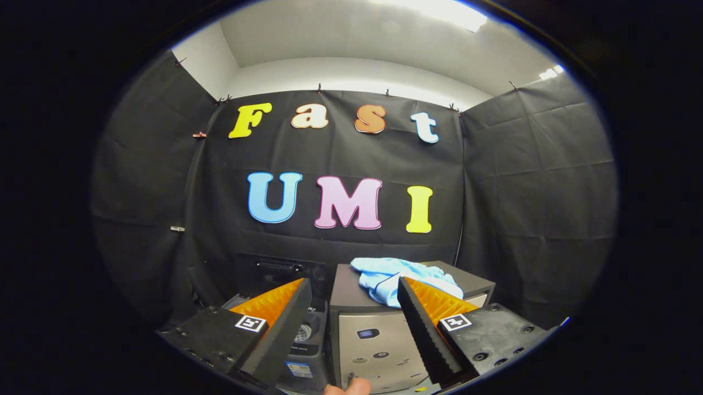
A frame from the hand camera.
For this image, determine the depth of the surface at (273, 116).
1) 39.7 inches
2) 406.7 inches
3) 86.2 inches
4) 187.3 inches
1
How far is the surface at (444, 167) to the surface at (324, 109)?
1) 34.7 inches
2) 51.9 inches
1
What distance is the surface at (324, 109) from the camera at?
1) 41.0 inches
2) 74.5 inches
1
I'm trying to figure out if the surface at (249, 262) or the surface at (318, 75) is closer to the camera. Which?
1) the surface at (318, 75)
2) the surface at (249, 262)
2
